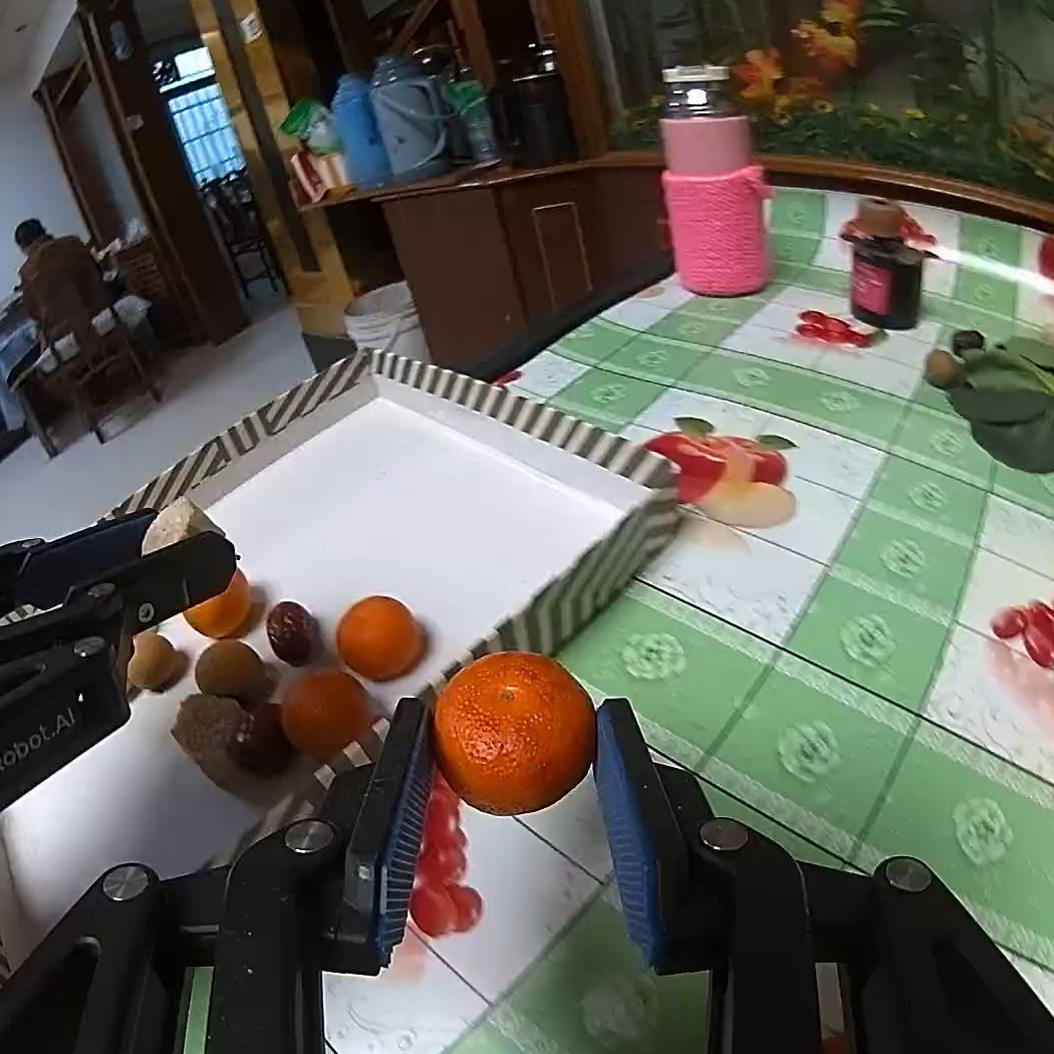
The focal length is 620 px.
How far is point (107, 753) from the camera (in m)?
0.223
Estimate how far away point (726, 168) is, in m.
0.364
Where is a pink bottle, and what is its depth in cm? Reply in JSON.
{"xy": [717, 190], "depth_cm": 37.3}
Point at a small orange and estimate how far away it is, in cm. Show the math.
Pixel: (516, 725)
Opposite edges: (433, 733), (595, 733)
Apparent span = 595 - 433 = 162 px
Actual span ≈ 3.0 cm
Distance = focal length · actual span / apparent span = 620 · 3.0 / 162 = 11.5 cm
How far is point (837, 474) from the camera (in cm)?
26.7
